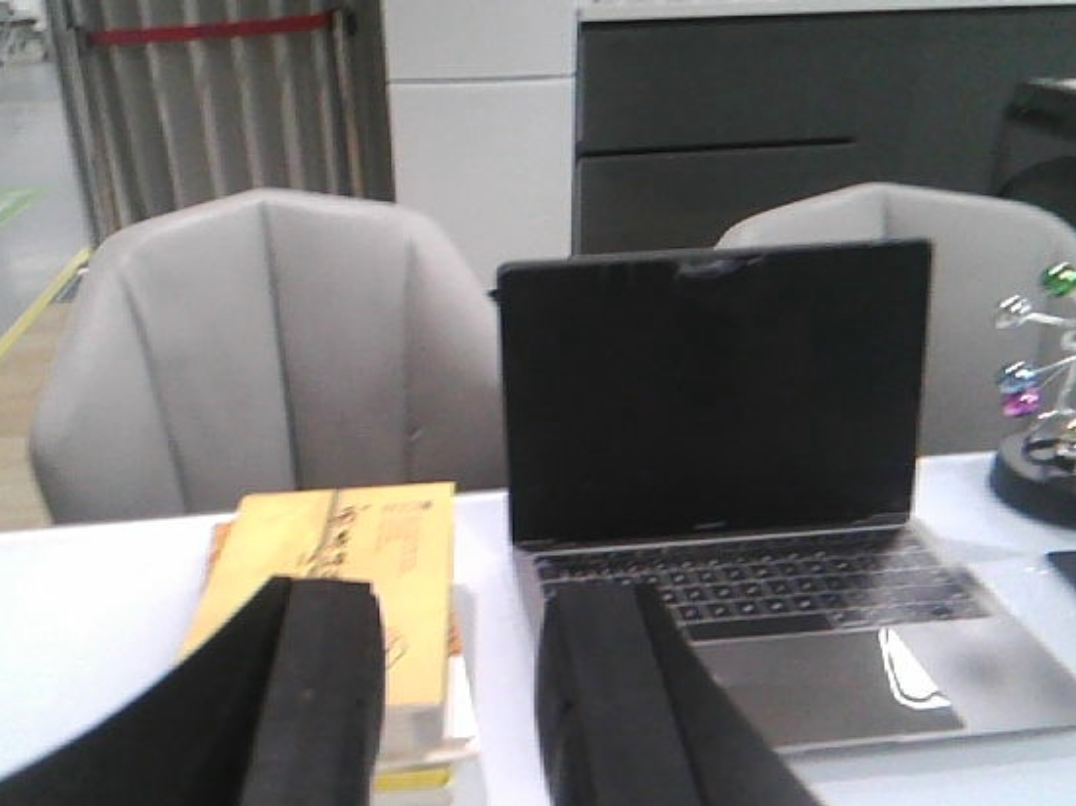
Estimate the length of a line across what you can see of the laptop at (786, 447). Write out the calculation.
Real size ≈ 31.5 cm
Opposite edges: (770, 250), (811, 749)
Size in pixels = √((811 − 770)² + (749 − 250)²) = 501 px
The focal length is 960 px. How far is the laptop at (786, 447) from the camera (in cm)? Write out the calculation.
Distance = focal length × real size / size in pixels = 960 × 31.5 / 501 = 60.4 cm
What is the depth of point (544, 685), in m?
0.103
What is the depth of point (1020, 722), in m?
0.530
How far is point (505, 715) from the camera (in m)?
0.557
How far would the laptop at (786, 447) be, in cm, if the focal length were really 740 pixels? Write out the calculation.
Distance = focal length × real size / size in pixels = 740 × 31.5 / 501 = 46.5 cm
